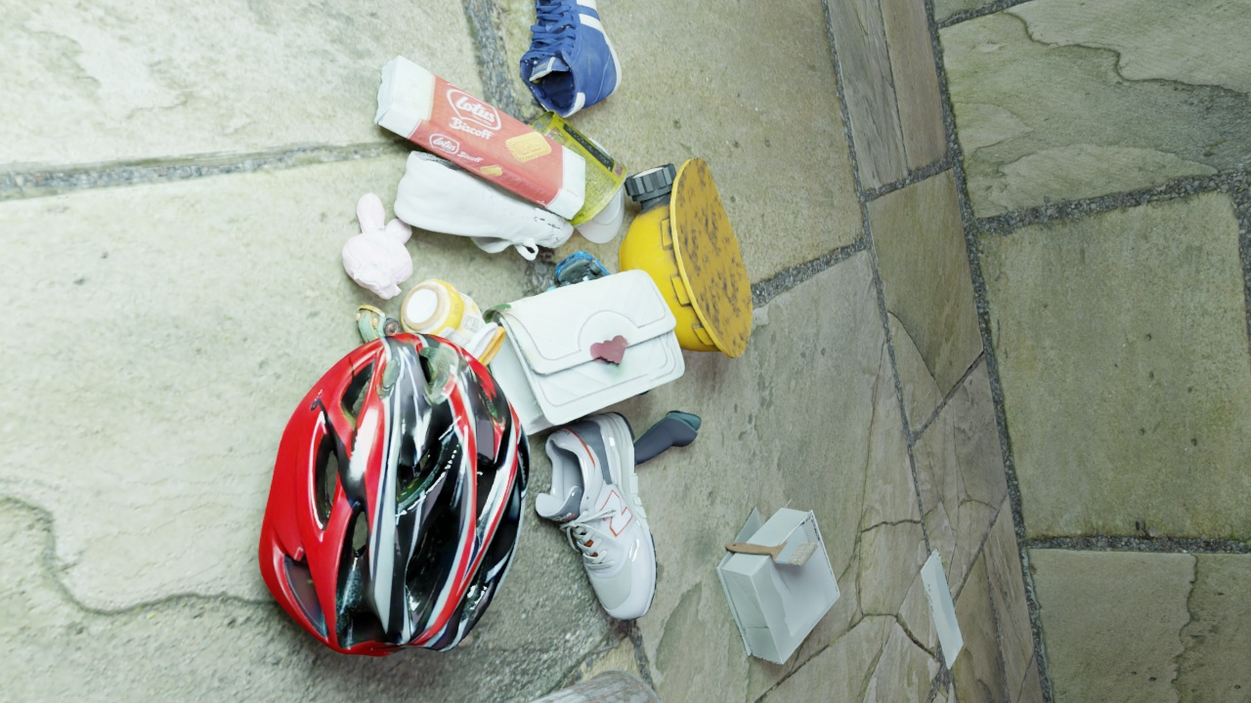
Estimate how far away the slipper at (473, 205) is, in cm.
91.9
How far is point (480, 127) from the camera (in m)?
0.88
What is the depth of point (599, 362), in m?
0.92
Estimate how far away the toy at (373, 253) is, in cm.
81.5
